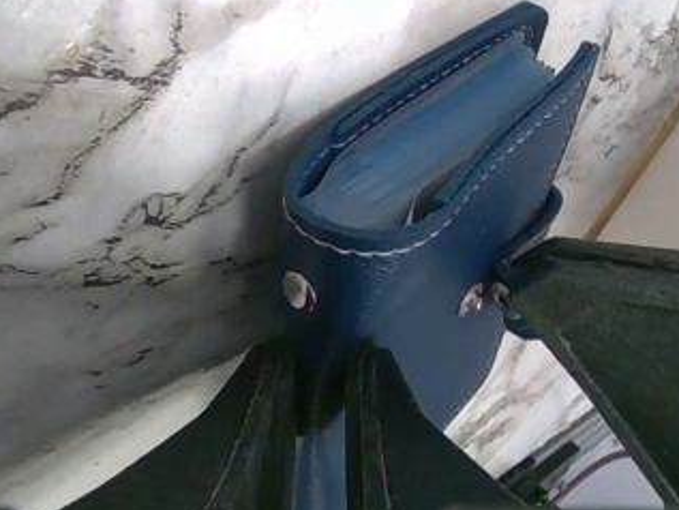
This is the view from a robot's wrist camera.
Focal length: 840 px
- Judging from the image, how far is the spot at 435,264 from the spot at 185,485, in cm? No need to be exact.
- approximately 6 cm
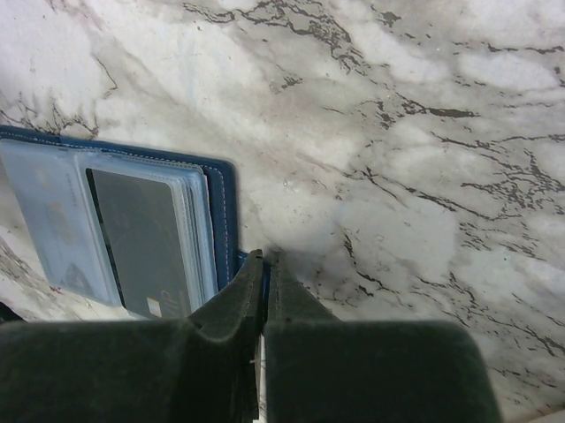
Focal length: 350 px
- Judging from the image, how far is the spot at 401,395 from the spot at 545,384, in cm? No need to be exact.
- approximately 14 cm
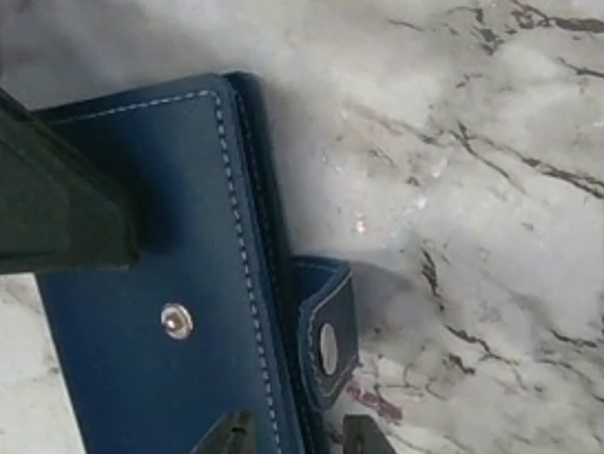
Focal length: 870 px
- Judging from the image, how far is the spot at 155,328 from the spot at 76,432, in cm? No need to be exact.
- approximately 8 cm
